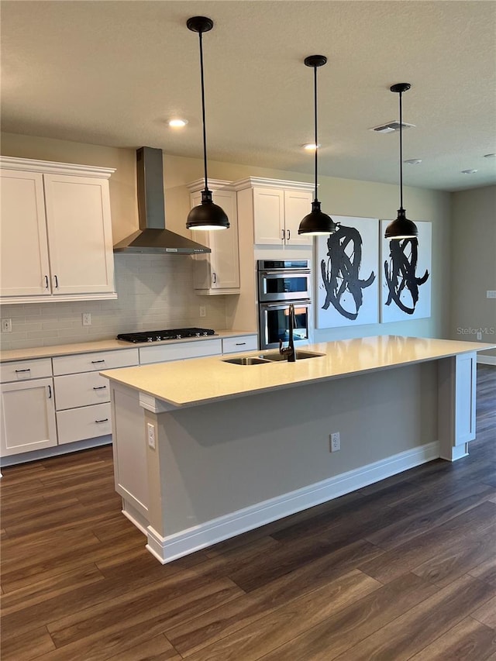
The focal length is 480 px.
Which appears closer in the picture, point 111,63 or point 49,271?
point 111,63

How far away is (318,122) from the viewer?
4.11 meters

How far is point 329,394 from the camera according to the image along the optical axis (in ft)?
10.3

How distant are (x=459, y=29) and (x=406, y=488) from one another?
281 cm

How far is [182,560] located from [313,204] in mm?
2408

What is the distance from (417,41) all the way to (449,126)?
1859mm

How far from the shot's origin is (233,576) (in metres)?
2.36

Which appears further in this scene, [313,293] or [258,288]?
[313,293]

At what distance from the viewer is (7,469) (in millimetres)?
3844

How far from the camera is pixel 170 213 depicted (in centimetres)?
505

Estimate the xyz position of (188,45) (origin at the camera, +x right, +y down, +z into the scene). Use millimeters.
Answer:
(-334, -1605, 2713)

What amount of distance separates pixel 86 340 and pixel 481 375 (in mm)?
5337

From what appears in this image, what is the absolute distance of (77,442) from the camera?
4211mm

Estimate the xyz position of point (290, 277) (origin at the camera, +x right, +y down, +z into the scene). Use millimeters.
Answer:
(467, -591, 5332)

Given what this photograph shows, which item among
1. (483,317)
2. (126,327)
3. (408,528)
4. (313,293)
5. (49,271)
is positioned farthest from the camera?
(483,317)

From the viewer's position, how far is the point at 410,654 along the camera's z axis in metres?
1.85

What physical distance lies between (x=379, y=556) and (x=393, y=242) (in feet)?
18.1

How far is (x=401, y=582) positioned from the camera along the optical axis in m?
2.29

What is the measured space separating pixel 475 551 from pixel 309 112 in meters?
3.26

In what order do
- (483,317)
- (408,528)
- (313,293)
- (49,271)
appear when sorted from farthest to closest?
1. (483,317)
2. (313,293)
3. (49,271)
4. (408,528)

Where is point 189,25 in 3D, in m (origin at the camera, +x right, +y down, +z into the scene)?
(-0.30, -1.56, 2.47)

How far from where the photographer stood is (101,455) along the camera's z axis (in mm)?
4113

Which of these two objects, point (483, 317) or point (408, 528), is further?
point (483, 317)
